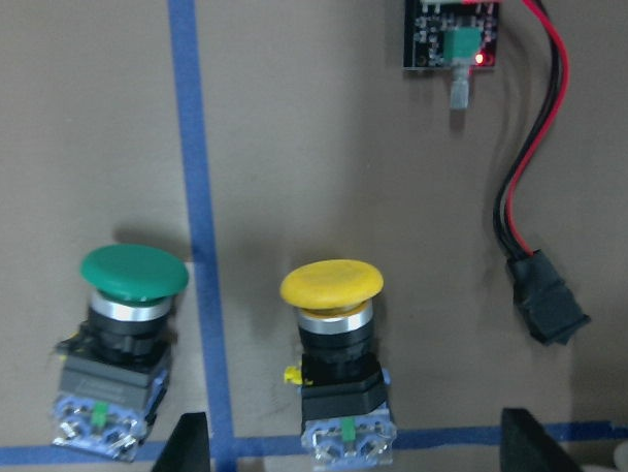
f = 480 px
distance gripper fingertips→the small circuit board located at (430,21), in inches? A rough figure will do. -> Around 6 inches
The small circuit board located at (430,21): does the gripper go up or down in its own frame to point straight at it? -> Up
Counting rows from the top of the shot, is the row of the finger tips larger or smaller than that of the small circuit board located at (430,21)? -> Larger
